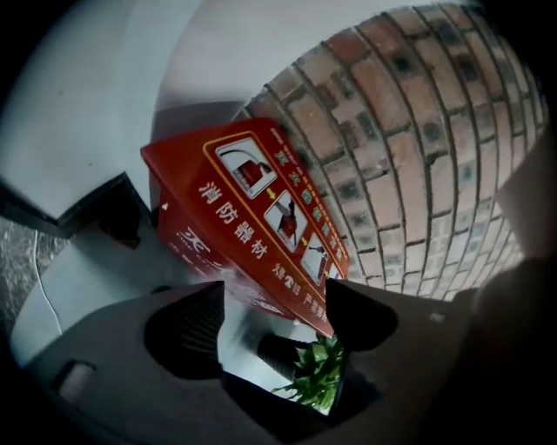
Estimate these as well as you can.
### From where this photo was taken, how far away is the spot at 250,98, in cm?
Depth: 19.2 cm.

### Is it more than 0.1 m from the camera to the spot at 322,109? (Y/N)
Y

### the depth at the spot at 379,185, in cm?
Roughly 19.8 cm.

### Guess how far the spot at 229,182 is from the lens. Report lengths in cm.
Roughly 11.4 cm from the viewpoint.

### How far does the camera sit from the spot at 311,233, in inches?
The depth is 7.6 in.

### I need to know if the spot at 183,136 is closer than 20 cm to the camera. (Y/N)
Y

